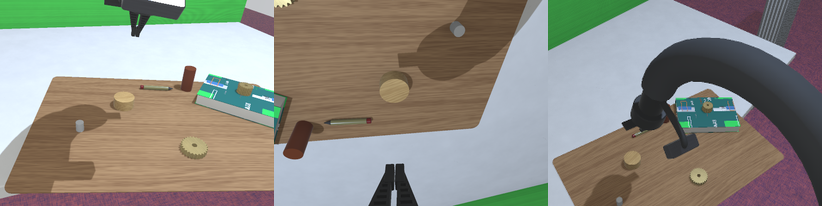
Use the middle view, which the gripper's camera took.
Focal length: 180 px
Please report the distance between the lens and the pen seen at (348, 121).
Roughly 0.342 m from the viewpoint.
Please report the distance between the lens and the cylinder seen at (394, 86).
Roughly 0.288 m from the viewpoint.
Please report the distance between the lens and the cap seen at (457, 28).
Roughly 0.247 m from the viewpoint.
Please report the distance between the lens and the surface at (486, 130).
Roughly 0.433 m from the viewpoint.
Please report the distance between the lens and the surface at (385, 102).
Roughly 0.336 m from the viewpoint.
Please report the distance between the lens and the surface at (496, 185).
Roughly 0.646 m from the viewpoint.
